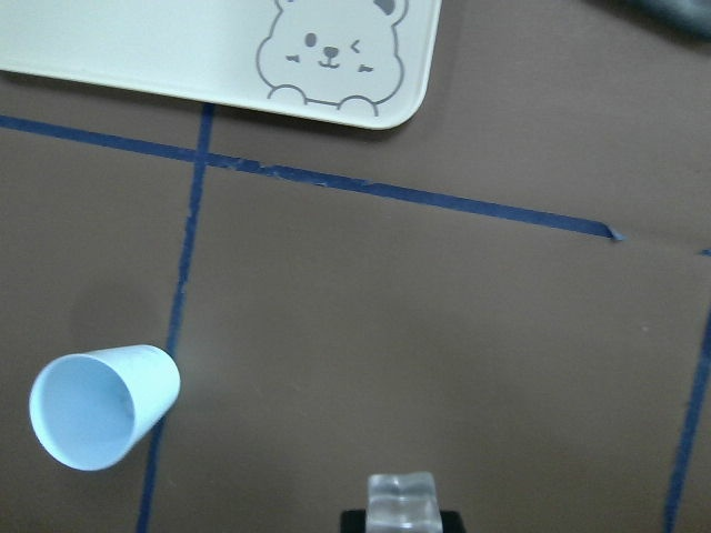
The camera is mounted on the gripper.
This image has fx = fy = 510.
| the spot at pixel (440, 415) observed depth | 390mm |
| the spot at pixel (477, 470) observed depth | 389mm |
| the spot at pixel (299, 70) observed depth | 388mm |
